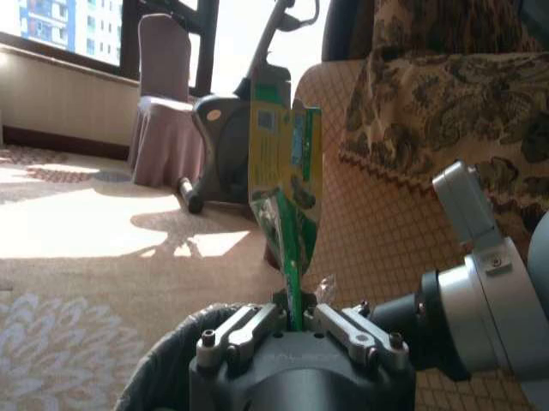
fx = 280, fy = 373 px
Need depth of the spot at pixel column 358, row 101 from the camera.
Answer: 0.69 metres
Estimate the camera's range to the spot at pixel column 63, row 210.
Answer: 1.27 metres
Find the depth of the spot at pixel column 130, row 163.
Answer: 2.06 metres
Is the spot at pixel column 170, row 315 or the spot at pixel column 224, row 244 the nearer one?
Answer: the spot at pixel column 170, row 315
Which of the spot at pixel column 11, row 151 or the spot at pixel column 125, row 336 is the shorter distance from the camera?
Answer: the spot at pixel column 125, row 336
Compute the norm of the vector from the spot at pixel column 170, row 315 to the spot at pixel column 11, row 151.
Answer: 1.74 metres
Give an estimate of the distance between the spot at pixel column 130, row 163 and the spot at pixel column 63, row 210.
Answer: 0.84 metres
